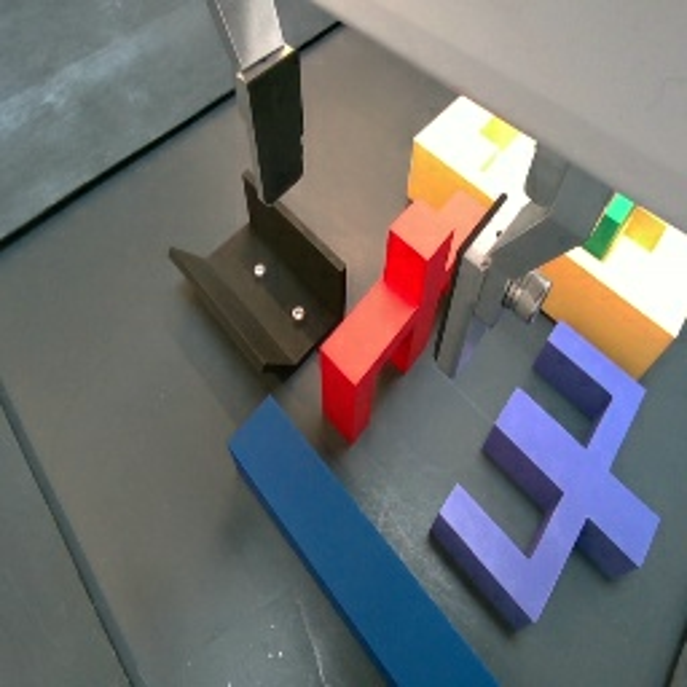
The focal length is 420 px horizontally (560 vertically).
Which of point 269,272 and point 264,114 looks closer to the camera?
point 264,114

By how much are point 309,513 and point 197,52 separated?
0.410 metres

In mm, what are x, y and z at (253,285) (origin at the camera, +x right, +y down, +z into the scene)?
(-71, -37, 361)

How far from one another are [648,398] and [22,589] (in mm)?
441

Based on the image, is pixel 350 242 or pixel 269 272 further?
pixel 350 242

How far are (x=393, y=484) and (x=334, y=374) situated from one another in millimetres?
78

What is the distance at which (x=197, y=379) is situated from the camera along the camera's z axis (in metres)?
0.329

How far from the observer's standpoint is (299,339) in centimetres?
33.8

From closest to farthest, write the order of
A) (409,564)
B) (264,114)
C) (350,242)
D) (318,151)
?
(264,114) < (409,564) < (350,242) < (318,151)

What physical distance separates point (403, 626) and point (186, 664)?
0.131 metres

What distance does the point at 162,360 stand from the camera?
0.336m

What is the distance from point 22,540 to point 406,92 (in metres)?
0.483

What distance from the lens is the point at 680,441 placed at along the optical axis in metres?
0.307

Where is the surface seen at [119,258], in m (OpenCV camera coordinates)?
(-0.198, -0.058, 0.381)

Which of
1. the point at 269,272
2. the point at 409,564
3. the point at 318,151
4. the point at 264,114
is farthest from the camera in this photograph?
the point at 318,151

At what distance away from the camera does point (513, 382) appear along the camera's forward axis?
0.329 metres

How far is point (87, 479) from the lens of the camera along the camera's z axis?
0.294 meters

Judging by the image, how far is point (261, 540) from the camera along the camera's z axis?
27.8 centimetres

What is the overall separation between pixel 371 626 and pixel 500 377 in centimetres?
18.1

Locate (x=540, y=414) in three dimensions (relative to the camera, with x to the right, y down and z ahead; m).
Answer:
(0.140, 0.037, 0.284)

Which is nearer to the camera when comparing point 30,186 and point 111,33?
point 30,186

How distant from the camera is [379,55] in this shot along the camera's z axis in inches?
20.85

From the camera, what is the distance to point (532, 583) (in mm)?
239
